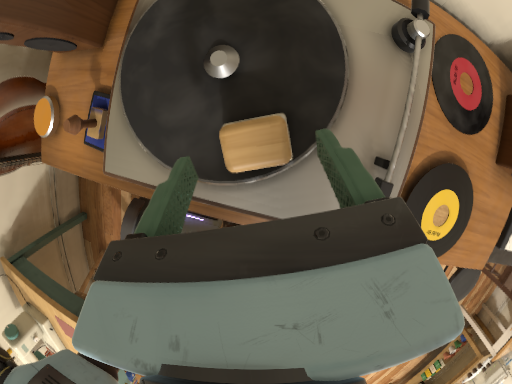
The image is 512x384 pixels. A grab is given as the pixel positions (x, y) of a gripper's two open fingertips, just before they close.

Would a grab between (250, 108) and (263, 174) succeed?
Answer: Yes

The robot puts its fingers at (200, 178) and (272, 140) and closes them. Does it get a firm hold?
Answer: No

